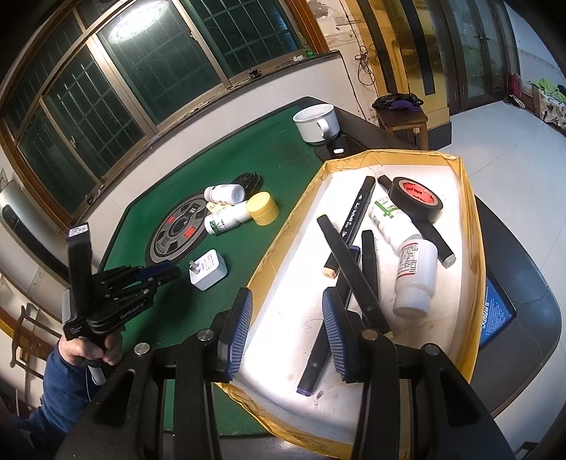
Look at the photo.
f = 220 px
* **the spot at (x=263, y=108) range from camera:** 1238 mm
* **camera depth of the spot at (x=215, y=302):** 268 mm
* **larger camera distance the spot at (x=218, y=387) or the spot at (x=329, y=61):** The spot at (x=329, y=61)
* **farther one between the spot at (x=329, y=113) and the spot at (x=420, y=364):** The spot at (x=329, y=113)
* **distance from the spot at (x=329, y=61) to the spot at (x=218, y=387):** 1680 mm
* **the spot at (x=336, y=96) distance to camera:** 1277 mm
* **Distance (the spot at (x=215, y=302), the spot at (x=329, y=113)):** 373 mm
